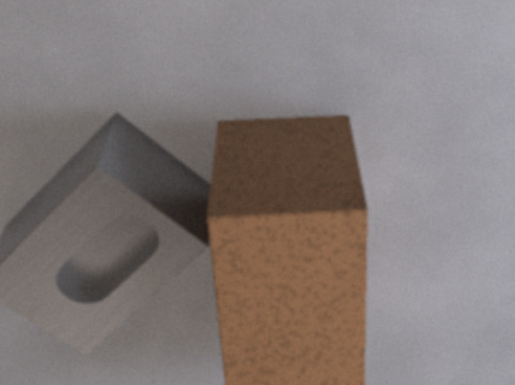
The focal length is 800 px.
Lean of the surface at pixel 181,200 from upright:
0 degrees
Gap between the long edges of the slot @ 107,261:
2.5 cm
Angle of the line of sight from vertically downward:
32 degrees
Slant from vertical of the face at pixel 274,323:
90 degrees
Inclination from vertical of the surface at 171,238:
90 degrees
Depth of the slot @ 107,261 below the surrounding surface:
1.2 cm
